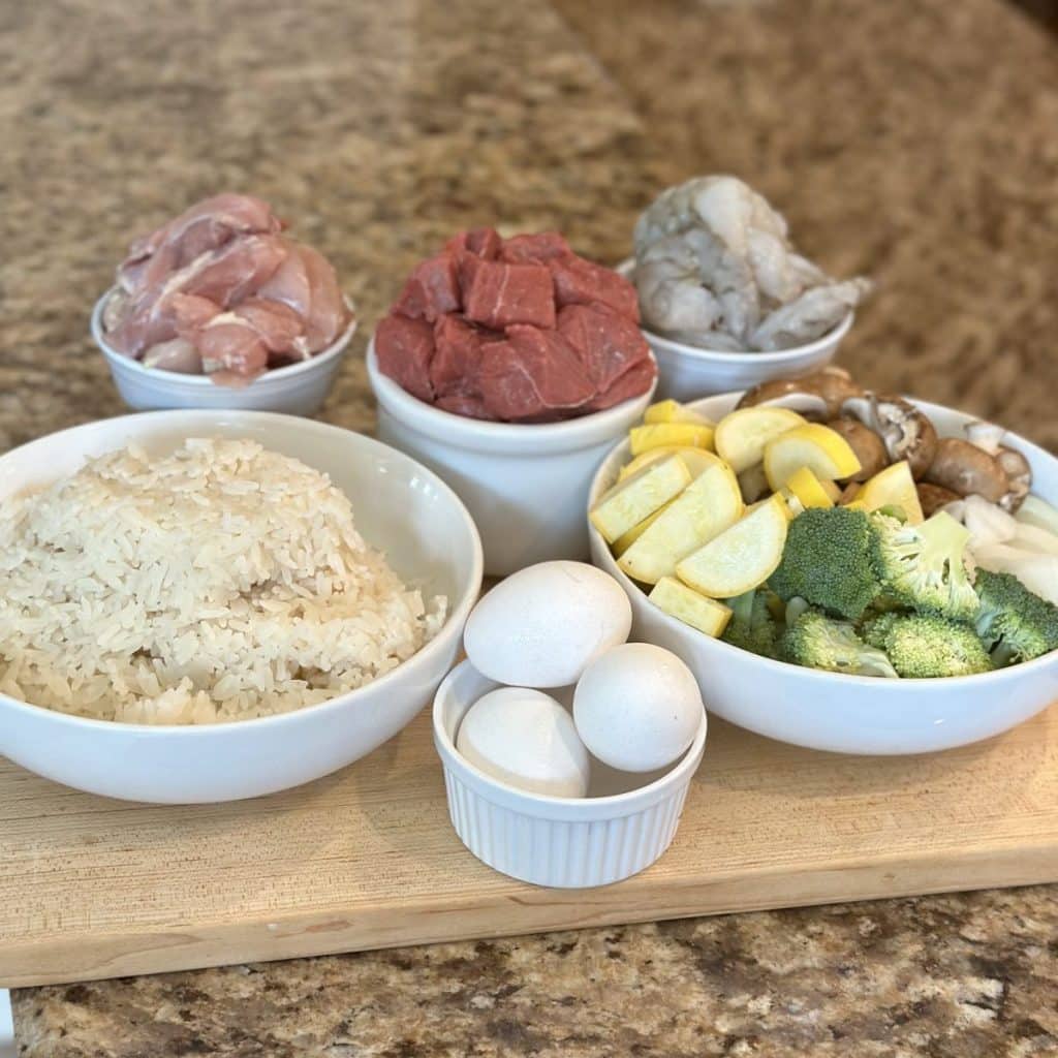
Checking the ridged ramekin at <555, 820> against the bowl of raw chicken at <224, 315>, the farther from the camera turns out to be the bowl of raw chicken.
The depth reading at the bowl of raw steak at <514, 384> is 794 mm.
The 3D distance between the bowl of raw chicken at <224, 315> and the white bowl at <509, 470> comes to 140 mm.
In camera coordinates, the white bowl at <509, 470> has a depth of 812 mm.
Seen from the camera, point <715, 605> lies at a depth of 733 mm.
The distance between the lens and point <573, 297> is 827 mm.
